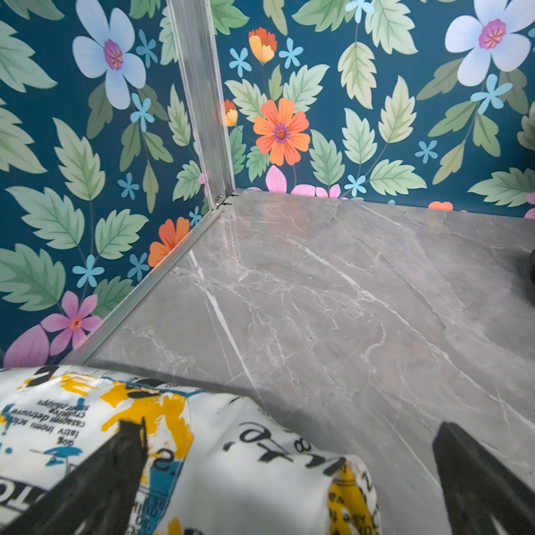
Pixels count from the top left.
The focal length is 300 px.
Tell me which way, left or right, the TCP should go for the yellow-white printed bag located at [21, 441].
The yellow-white printed bag located at [21, 441]? left.
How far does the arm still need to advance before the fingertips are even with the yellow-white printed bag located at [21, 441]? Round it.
The yellow-white printed bag located at [21, 441] is 4 centimeters ahead.
